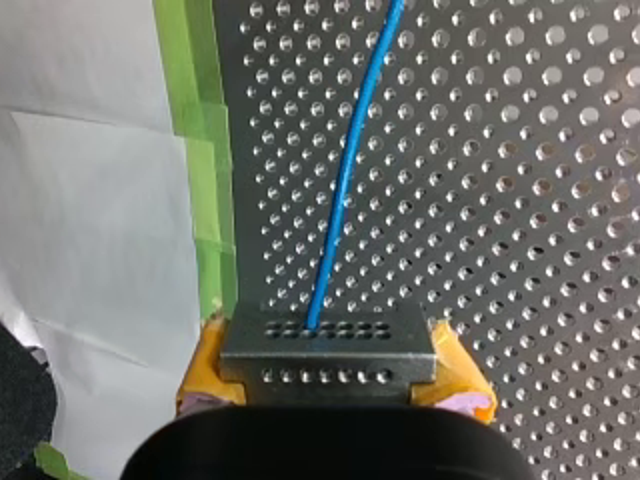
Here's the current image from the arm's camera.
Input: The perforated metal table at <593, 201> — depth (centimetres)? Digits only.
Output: 33.1
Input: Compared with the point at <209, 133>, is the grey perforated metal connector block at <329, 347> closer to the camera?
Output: Yes
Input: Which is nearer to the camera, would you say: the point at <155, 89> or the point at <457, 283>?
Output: point at <457, 283>
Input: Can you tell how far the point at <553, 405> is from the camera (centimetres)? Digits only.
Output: 38.7
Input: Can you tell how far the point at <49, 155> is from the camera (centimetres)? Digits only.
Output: 54.0
